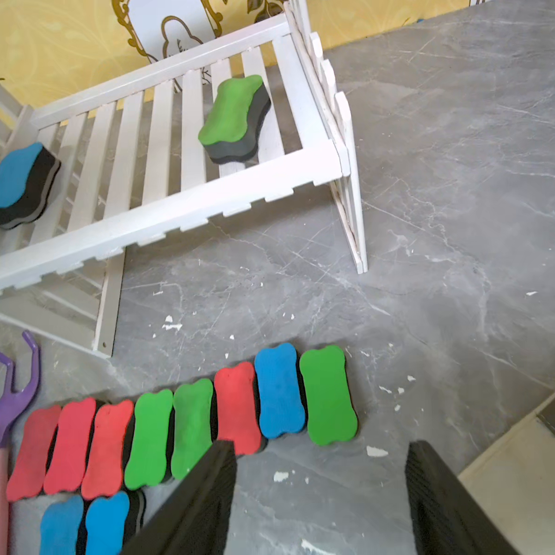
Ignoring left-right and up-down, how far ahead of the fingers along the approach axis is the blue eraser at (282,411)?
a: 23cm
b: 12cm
b: 12cm
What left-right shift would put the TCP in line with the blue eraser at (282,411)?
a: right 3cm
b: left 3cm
b: left 3cm
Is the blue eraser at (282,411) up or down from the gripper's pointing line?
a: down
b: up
a: down
